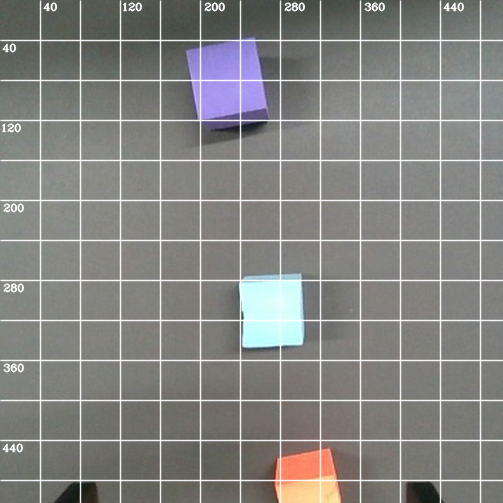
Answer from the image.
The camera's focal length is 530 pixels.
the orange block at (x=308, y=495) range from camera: 21.0 inches.
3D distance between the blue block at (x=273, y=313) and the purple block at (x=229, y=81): 8.3 inches.
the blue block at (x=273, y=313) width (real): 2.4 inches.
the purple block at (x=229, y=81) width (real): 2.5 inches.
